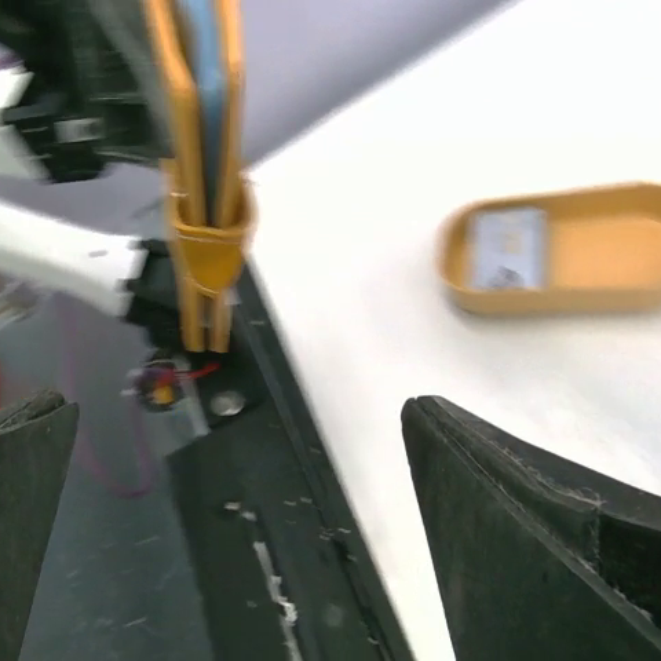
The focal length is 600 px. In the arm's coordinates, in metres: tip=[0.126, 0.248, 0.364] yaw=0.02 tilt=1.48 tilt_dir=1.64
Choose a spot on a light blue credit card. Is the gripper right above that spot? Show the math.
Light blue credit card: pixel (210, 83)
Spot straight below the gripper: (489, 612)
Gap right in the image: about 0.017 m (as if seen from straight overhead; perspective puts the point's pixel left of the landing spot)
Gap up in the image: about 0.060 m
Image right, in the arm's axes = (cos(yaw), sin(yaw)) = (cos(0.02), sin(0.02)) = (1.000, 0.020)
Image up, in the arm's axes = (-sin(yaw), cos(yaw)) = (-0.020, 1.000)
Move = gap right * image right + gap up * image up = 0.017 * (1.000, 0.020) + 0.060 * (-0.020, 1.000) = (0.016, 0.060) m
New position = tip + move = (0.126, 0.248) + (0.016, 0.060) = (0.142, 0.308) m
Distance to move = sqrt(0.016^2 + 0.060^2) = 0.062 m
Lined up (within 0.02 m)? 0.062 >= 0.02, so no
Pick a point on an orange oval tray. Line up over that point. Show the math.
Orange oval tray: pixel (570, 305)
Spot straight below the gripper: (489, 612)
Gap right in the image: about 0.114 m
Gap up in the image: about 0.216 m
Image right, in the arm's axes = (cos(yaw), sin(yaw)) = (cos(0.02), sin(0.02)) = (1.000, 0.020)
Image up, in the arm's axes = (-sin(yaw), cos(yaw)) = (-0.020, 1.000)
Move = gap right * image right + gap up * image up = 0.114 * (1.000, 0.020) + 0.216 * (-0.020, 1.000) = (0.110, 0.218) m
New position = tip + move = (0.126, 0.248) + (0.110, 0.218) = (0.236, 0.466) m
Distance to move = sqrt(0.110^2 + 0.218^2) = 0.244 m
Lined up to begin with (within 0.02 m)? 0.244 >= 0.02, so no
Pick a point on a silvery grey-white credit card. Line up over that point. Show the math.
Silvery grey-white credit card: pixel (510, 248)
Spot straight below the gripper: (489, 612)
Gap right in the image: about 0.084 m
Gap up in the image: about 0.279 m
Image right, in the arm's axes = (cos(yaw), sin(yaw)) = (cos(0.02), sin(0.02)) = (1.000, 0.020)
Image up, in the arm's axes = (-sin(yaw), cos(yaw)) = (-0.020, 1.000)
Move = gap right * image right + gap up * image up = 0.084 * (1.000, 0.020) + 0.279 * (-0.020, 1.000) = (0.078, 0.281) m
New position = tip + move = (0.126, 0.248) + (0.078, 0.281) = (0.204, 0.529) m
Distance to move = sqrt(0.078^2 + 0.281^2) = 0.292 m
Lined up to begin with (within 0.02 m)? 0.292 >= 0.02, so no
